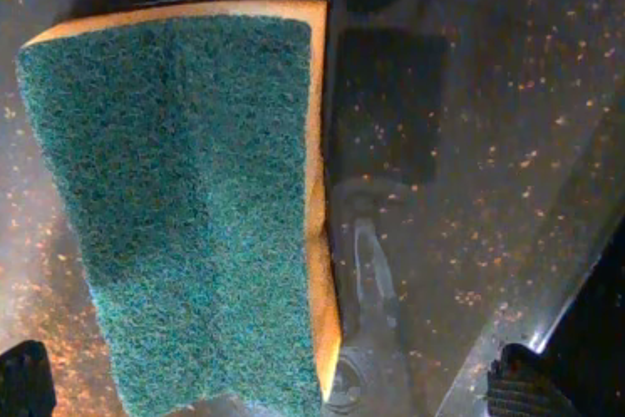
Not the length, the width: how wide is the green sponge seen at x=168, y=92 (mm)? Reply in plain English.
48 millimetres

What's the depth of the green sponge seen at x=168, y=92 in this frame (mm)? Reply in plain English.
The green sponge seen at x=168, y=92 sits about 99 millimetres away.

